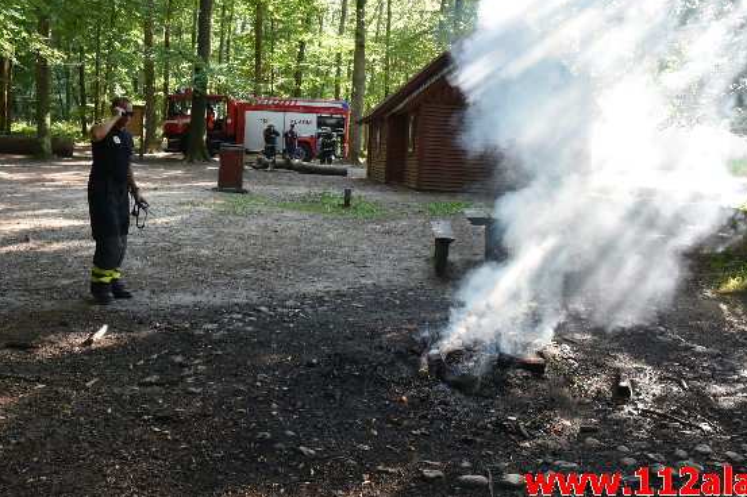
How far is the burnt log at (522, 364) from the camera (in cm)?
429.7
